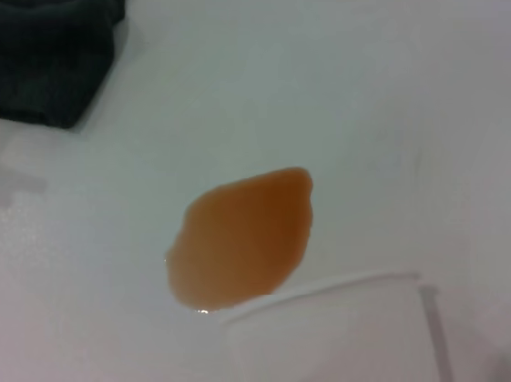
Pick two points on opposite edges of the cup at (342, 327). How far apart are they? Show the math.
Actual size ≈ 8.1 cm
Endpoints: (225, 327), (427, 327)
Size in pixels = 427 − 225 = 202 px
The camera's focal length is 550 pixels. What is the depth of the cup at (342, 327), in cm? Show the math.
Distance = focal length × actual size / size in pixels = 550 × 8.1 / 202 = 22.1 cm
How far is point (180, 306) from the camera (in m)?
0.24
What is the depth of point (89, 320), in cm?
24.6
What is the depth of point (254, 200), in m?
0.26
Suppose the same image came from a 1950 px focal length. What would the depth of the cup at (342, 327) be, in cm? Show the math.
Distance = focal length × actual size / size in pixels = 1950 × 8.1 / 202 = 78.2 cm
